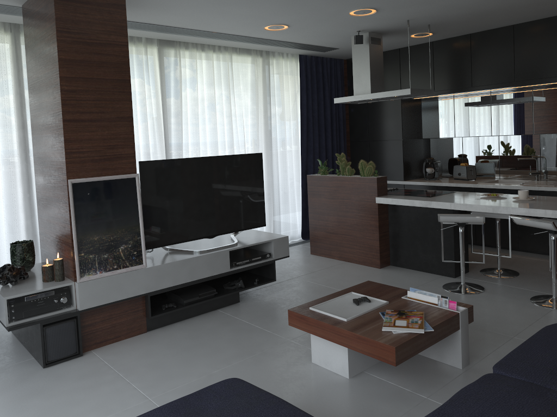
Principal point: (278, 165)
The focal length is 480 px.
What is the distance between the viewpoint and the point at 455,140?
6.65 m

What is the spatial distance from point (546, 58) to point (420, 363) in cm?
374

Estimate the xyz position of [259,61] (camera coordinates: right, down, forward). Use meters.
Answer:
(-0.25, -1.35, 6.19)

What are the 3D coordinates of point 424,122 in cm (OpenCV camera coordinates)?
(205, -61, 677)

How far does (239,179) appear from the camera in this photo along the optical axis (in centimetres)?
436

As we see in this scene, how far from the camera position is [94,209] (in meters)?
3.34

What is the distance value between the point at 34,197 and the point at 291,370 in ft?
9.86

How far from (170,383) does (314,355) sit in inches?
34.7

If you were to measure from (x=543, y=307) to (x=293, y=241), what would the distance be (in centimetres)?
338

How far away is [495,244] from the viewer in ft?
18.5

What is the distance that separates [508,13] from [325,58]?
265cm

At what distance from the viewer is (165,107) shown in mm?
5332

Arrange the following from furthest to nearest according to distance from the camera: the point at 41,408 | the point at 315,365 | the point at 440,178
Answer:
the point at 440,178 > the point at 315,365 > the point at 41,408

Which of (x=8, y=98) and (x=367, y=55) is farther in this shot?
(x=367, y=55)

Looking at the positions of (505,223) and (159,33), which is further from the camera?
(505,223)

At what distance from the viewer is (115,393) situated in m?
2.74

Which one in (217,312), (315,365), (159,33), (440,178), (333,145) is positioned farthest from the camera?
(333,145)

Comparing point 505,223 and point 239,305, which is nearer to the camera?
point 239,305

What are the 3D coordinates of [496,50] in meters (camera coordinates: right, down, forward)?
(2.48, -1.31, 5.47)

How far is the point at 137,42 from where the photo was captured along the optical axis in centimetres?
512

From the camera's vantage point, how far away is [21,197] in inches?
175

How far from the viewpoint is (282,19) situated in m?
4.58

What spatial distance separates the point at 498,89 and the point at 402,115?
1288mm
